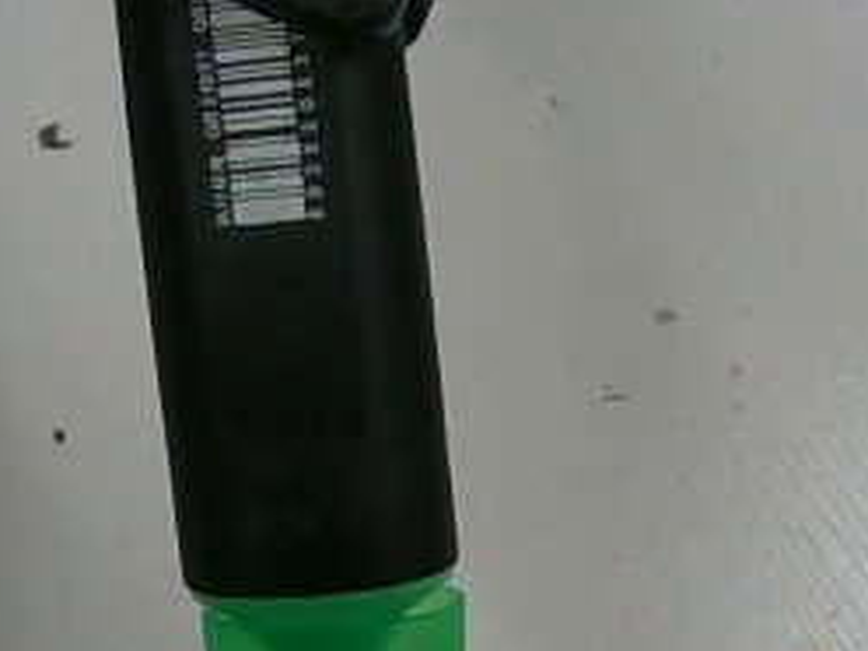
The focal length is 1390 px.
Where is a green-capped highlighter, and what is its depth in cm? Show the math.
Pixel: (274, 162)
Endpoints: (165, 429), (440, 399)
Size in pixels = √((440 - 165)² + (429 - 399)²) = 277 px
Real size ≈ 2.7 cm
Distance = focal length × real size / size in pixels = 1390 × 2.7 / 277 = 13.5 cm
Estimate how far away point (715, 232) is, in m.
0.388
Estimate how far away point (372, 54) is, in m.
0.126
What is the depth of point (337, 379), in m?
0.131
